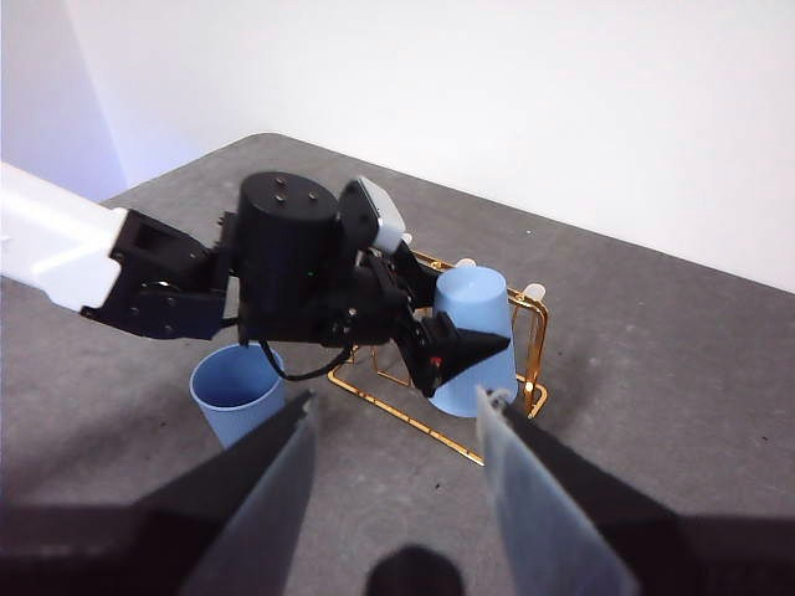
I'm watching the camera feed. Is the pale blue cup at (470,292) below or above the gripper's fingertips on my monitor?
The pale blue cup at (470,292) appears above the gripper's fingertips in the photo.
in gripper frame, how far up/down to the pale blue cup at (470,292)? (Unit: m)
It's 0.075 meters down in the gripper's frame.
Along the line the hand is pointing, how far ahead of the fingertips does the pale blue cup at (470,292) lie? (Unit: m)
Estimated 0.271 meters.
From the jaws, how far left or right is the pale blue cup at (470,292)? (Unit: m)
About 0.047 meters right, I think.
